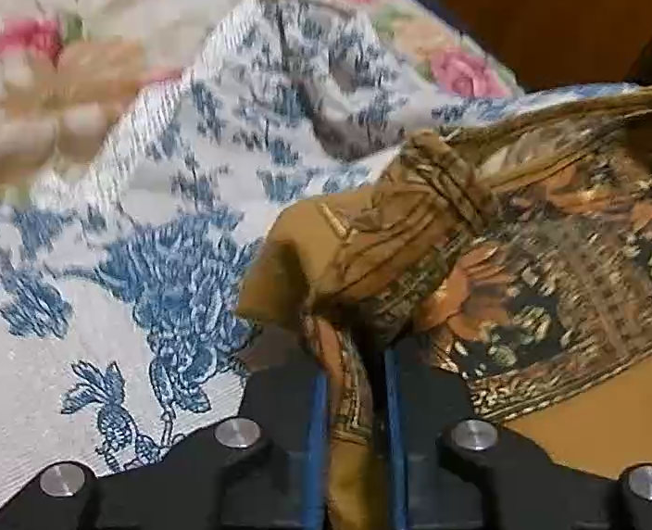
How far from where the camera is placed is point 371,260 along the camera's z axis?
0.338 ft

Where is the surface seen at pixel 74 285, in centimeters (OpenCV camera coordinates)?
(-6.8, 0.7, 14.5)

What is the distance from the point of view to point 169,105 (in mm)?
510

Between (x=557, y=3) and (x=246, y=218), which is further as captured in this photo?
(x=557, y=3)

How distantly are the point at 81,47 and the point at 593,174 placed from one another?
22.00 inches

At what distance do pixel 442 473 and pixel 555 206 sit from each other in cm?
10.0

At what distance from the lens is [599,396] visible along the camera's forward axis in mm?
125

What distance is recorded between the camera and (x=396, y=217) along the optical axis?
102 mm

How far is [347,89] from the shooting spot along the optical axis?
1.793 ft

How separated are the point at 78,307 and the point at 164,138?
369mm

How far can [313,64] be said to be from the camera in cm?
57.2

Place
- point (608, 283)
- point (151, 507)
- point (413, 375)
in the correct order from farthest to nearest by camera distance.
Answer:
point (608, 283), point (413, 375), point (151, 507)

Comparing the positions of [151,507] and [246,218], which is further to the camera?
[246,218]

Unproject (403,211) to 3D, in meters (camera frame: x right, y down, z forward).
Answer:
(0.014, -0.009, 0.102)

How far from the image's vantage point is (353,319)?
106 mm

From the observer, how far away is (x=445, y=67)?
707 mm

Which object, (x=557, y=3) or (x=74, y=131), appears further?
(x=557, y=3)

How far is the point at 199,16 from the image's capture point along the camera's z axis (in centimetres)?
62.6

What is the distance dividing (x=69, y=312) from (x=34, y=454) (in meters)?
0.039

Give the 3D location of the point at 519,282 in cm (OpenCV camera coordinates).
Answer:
(4.8, 0.5, 13.9)

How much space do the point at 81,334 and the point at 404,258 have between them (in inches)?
3.44

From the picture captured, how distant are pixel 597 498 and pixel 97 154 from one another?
48.0cm

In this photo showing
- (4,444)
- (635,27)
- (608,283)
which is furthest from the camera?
(635,27)
